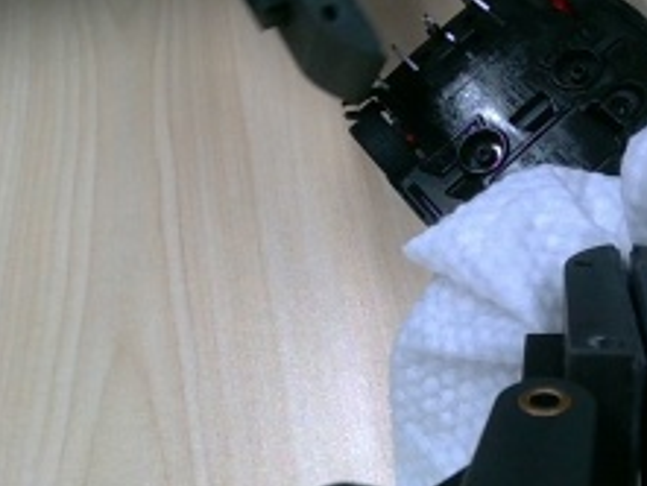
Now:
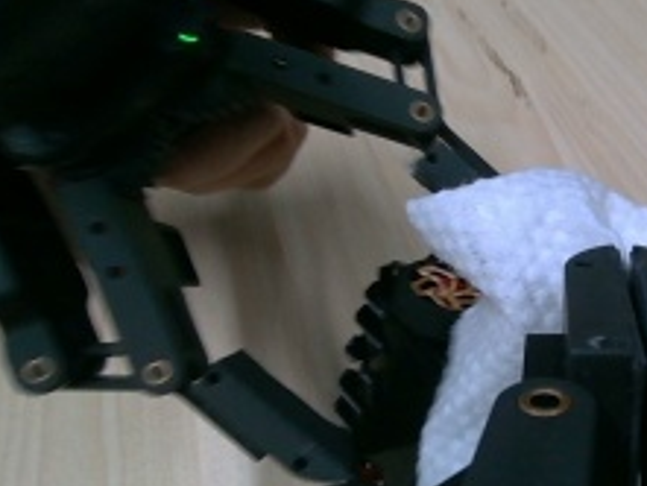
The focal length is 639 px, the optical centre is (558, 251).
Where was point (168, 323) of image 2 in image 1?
moved
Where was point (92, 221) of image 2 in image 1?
moved
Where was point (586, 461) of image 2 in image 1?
on the gripper
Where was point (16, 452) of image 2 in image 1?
[71, 160]
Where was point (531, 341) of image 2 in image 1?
on the gripper
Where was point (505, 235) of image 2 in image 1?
moved
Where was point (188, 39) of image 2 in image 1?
out of view
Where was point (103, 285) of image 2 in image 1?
moved
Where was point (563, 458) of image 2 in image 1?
on the gripper
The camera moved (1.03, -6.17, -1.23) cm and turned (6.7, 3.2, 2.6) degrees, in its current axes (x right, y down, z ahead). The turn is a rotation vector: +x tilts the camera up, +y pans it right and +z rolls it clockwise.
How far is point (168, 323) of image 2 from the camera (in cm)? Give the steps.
Match in image 1: it moved, so can't triangulate
Depth by eye ≈ 13.6 cm
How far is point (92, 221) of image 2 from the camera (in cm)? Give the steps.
Match in image 1: it moved, so can't triangulate
Depth by eye ≈ 13.4 cm
